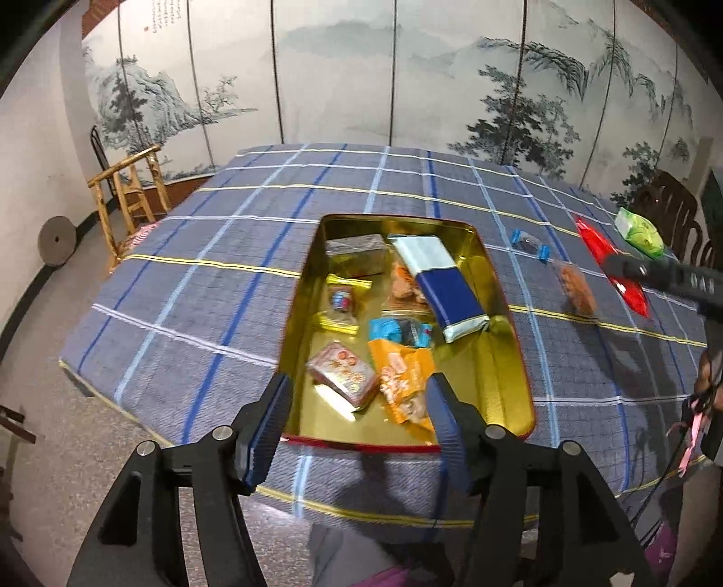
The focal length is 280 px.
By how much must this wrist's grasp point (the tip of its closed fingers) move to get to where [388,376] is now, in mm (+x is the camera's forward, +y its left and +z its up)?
(71, -21, -17)

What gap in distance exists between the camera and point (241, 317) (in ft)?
0.87

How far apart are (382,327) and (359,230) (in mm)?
132

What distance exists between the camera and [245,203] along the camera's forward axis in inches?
16.62

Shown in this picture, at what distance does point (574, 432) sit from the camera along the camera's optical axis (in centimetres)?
17.9

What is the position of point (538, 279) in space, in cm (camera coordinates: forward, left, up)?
(30.7, -23.2, 3.5)

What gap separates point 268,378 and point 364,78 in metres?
1.16

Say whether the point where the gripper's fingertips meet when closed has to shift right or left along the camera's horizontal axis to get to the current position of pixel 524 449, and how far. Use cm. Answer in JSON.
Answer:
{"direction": "right", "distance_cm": 4.9}

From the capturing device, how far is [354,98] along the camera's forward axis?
2.986ft

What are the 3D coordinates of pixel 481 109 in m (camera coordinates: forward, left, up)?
(0.830, -0.489, 0.797)

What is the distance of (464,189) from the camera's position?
1.510 ft

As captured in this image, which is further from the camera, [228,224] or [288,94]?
[288,94]

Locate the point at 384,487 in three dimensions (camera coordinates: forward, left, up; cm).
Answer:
(16.7, -1.8, -12.9)

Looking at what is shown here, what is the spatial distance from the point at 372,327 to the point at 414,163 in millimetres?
462

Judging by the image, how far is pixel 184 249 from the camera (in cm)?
34.5

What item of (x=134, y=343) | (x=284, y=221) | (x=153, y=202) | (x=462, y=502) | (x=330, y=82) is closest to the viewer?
(x=462, y=502)

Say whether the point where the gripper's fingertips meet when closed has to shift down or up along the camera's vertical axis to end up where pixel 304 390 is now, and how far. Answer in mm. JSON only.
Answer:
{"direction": "down", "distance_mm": 33}

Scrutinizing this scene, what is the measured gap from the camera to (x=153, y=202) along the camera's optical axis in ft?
4.41

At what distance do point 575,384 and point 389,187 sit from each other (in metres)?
0.41

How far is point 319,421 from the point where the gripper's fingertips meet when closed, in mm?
93

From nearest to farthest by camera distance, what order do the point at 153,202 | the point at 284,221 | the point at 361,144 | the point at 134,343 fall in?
the point at 134,343 → the point at 284,221 → the point at 361,144 → the point at 153,202

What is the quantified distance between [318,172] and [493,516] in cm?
56.4

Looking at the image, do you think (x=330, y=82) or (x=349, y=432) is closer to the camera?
(x=349, y=432)

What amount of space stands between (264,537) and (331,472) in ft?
2.26

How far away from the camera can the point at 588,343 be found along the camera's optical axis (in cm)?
24.1

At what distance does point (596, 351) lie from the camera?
9.16 inches

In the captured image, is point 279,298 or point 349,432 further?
point 279,298
